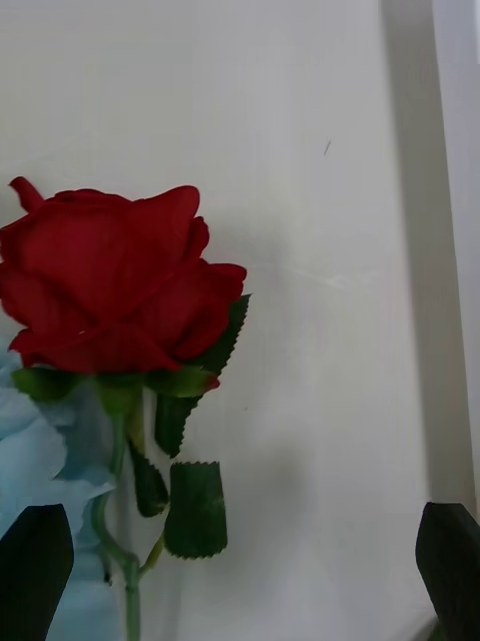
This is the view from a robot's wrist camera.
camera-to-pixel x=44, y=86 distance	168 millimeters
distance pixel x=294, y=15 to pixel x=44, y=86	111 millimeters
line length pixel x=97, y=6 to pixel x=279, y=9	77 millimeters
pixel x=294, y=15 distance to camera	163 millimeters
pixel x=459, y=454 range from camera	172 millimeters
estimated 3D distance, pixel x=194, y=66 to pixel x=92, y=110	48 millimeters
